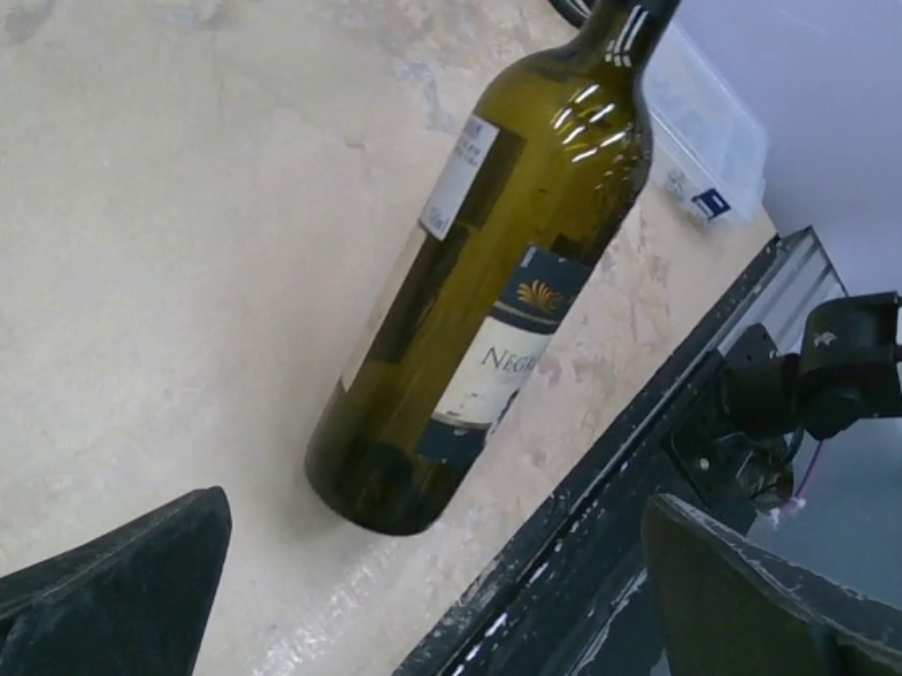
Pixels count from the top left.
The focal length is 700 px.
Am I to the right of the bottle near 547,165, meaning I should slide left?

No

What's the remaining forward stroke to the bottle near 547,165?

14.8 centimeters

